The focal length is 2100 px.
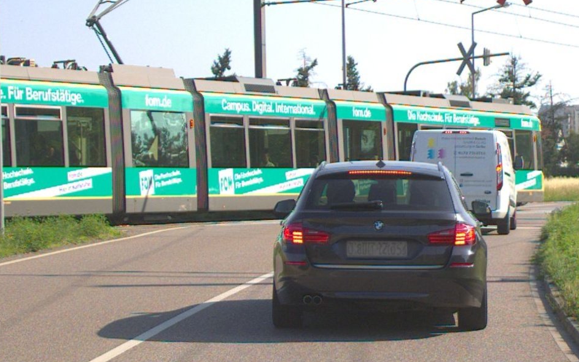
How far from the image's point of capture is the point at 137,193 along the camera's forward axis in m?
45.2

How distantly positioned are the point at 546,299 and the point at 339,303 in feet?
16.5

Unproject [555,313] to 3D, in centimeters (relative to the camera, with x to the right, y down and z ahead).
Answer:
(255, 126, 2012)

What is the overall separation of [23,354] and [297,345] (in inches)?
87.3

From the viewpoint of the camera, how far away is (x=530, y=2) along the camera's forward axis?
48.1 metres

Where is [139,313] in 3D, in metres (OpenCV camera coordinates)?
(-1.41, 1.23, 19.83)

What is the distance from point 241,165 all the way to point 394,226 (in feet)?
104

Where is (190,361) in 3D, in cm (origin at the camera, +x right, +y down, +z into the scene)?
(-72, 131, 1538)

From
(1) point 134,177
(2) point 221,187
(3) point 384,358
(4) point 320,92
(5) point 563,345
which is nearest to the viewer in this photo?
(3) point 384,358

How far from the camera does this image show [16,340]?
16980 millimetres

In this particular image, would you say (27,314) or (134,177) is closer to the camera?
(27,314)

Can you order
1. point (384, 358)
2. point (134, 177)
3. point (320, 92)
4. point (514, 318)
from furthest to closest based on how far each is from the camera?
point (320, 92)
point (134, 177)
point (514, 318)
point (384, 358)

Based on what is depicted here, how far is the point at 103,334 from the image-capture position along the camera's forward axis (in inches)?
695

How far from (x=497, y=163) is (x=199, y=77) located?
430 inches

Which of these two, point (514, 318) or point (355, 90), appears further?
point (355, 90)

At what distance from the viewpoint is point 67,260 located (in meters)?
28.0

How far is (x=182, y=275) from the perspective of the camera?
83.4 ft

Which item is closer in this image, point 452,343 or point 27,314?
point 452,343

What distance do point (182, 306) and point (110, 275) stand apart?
4917 millimetres

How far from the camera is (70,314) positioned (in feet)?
64.7

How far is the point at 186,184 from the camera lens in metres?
46.9

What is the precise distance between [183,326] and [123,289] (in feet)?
16.0

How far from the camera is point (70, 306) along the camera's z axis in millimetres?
20475
